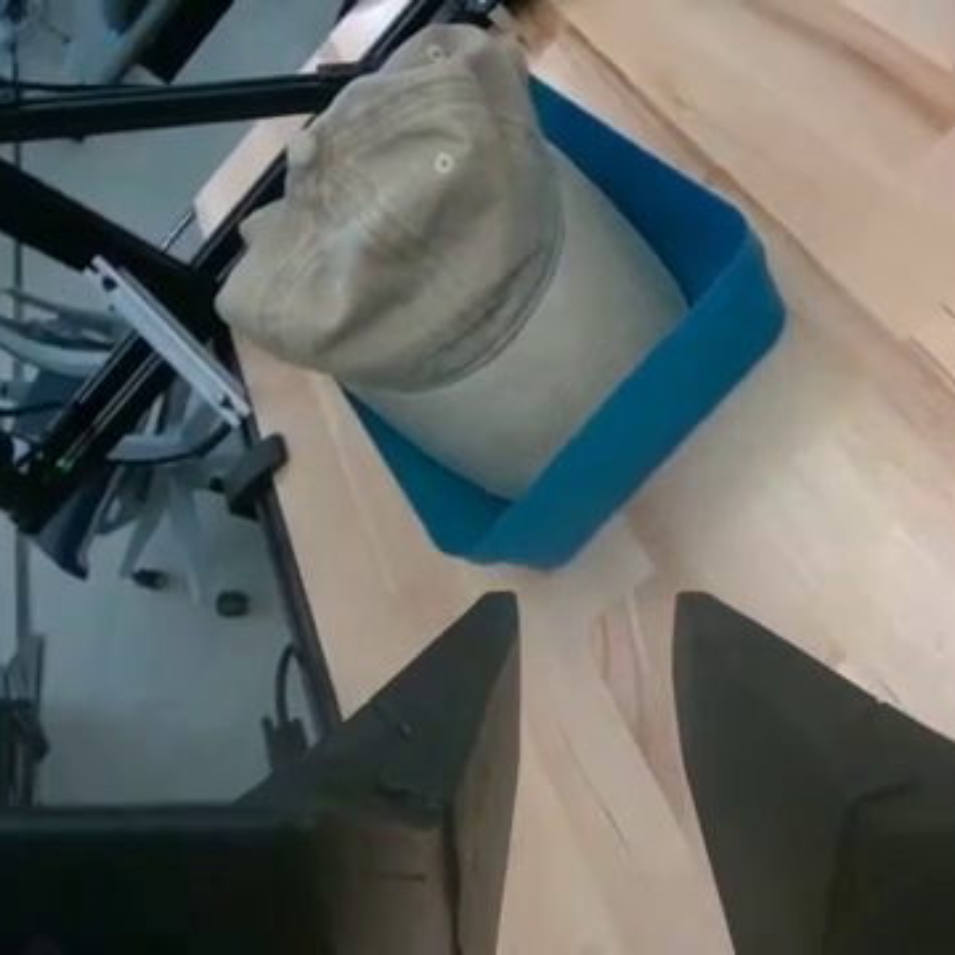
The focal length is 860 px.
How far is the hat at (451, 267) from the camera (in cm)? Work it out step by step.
Actual size ≈ 13.3 cm
Opposite edges: (345, 385), (557, 151)
Size in the image = √((557 - 345)² + (385 - 151)²) = 316 px
Depth = focal length × actual size / size in the image = 860 × 13.3 / 316 = 36.2 cm
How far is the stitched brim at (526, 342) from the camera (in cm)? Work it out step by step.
Actual size ≈ 13.7 cm
Opposite edges: (431, 455), (627, 224)
Size in the image = √((627 - 431)² + (455 - 224)²) = 303 px
Depth = focal length × actual size / size in the image = 860 × 13.7 / 303 = 38.9 cm
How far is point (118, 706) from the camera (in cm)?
211.8
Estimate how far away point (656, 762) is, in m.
0.357
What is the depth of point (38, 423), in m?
0.774
